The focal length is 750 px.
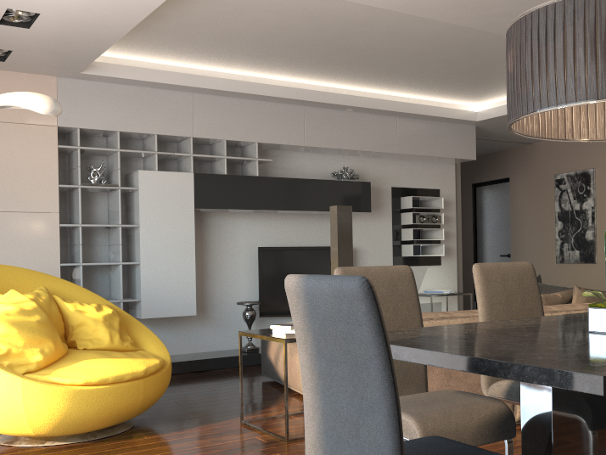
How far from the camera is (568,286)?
9.24 m

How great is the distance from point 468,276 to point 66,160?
6.74 meters

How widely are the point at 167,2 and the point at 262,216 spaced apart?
2.93 m

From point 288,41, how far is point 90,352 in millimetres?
2826

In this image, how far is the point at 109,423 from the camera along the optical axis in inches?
169

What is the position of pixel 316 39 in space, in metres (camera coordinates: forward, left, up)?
(5.88, -0.11, 1.46)

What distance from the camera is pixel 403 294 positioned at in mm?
2910

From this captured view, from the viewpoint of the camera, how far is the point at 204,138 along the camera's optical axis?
7.00 m

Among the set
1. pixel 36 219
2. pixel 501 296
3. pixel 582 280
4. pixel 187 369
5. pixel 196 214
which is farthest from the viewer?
pixel 582 280

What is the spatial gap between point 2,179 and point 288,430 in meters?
3.28

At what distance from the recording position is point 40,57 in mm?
5795

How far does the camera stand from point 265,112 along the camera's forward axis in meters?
7.28

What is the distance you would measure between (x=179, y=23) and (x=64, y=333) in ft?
7.57

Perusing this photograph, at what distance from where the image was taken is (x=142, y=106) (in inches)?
264

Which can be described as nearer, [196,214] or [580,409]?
[580,409]

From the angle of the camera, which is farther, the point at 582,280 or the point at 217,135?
the point at 582,280

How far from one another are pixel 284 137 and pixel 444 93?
178cm

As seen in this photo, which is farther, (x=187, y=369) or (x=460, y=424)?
(x=187, y=369)

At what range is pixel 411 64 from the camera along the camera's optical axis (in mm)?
6585

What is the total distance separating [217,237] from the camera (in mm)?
7396

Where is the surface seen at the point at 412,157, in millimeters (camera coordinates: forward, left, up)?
(8333, -1235, 787)

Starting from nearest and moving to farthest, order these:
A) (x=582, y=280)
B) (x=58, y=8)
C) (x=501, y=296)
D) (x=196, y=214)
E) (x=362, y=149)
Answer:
(x=501, y=296) < (x=58, y=8) < (x=196, y=214) < (x=362, y=149) < (x=582, y=280)

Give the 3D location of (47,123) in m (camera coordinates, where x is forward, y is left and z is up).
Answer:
(6.33, 2.03, 0.83)
